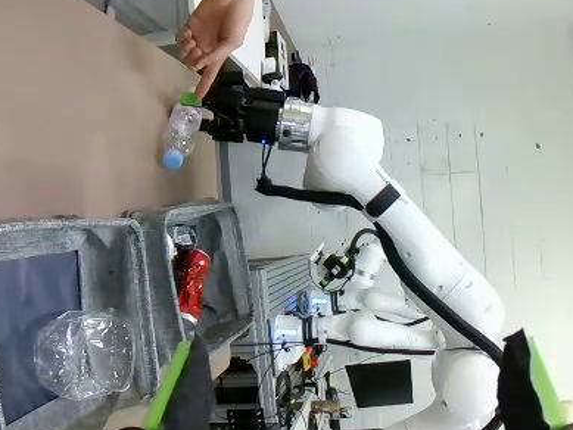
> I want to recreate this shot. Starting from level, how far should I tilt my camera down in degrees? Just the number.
12
